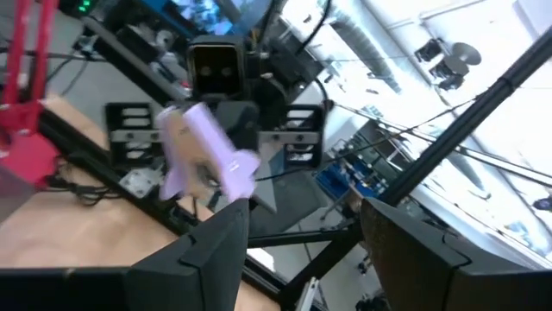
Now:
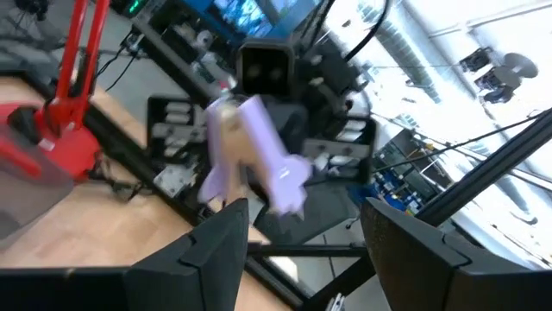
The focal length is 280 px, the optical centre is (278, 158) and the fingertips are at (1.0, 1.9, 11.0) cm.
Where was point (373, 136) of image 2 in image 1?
[322, 123]
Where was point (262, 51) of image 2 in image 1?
[213, 49]
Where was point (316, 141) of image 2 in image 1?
[270, 132]
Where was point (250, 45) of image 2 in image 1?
[201, 44]
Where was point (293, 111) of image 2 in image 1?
[244, 106]
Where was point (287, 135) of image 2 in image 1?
[240, 130]
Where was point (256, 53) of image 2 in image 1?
[208, 51]
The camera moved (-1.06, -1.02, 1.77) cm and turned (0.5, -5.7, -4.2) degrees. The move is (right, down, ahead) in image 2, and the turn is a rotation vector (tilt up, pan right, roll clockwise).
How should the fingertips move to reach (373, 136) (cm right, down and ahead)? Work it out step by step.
Match in image 1: (322, 123)
Lens distortion: small
Corrected for the turn = (322, 123) rotated by (-0.5, 5.7, 4.2) degrees = (353, 129)
Shift in x = 353 − 373 = -20 px
Pixels from centre = 353 − 278 = 75 px
Depth = (focal length × move right − pixels from centre × move ahead) ÷ shift = (280 × (-1.06) − 75 × 1.77) ÷ (-20) = (-296.8 − 132.75) ÷ (-20) = -429.55 ÷ (-20) = 21.5 cm
Right of the camera = (x − centre x) × depth ÷ focal length = (373 − 278) × 21.5 ÷ 280 = 7.3 cm
Down from the camera = (y − centre y) × depth ÷ focal length = (136 − 158) × 21.5 ÷ 280 = -1.7 cm
Offset = (right, down, depth) − fingertips = (7.3, -1.7, 21.5) − (1.0, 1.9, 11.0) = (6.3, -3.6, 10.5) cm
If I closed now, would that point be between the fingertips? no
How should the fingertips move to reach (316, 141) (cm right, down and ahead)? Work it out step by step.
Match in image 1: (270, 132)
Lens distortion: small
Corrected for the turn = (270, 132) rotated by (-0.5, 5.7, 4.2) degrees = (300, 135)
Shift in x = 300 − 316 = -16 px
Pixels from centre = 300 − 278 = 22 px
Depth = (focal length × move right − pixels from centre × move ahead) ÷ shift = (280 × (-1.06) − 22 × 1.77) ÷ (-16) = (-296.8 − 38.94) ÷ (-16) = -335.74 ÷ (-16) = 21.0 cm
Right of the camera = (x − centre x) × depth ÷ focal length = (316 − 278) × 21.0 ÷ 280 = 2.9 cm
Down from the camera = (y − centre y) × depth ÷ focal length = (141 − 158) × 21.0 ÷ 280 = -1.3 cm
Offset = (right, down, depth) − fingertips = (2.9, -1.3, 21.0) − (1.0, 1.9, 11.0) = (1.9, -3.2, 10.0) cm
If I closed now, would that point be between the fingertips? no
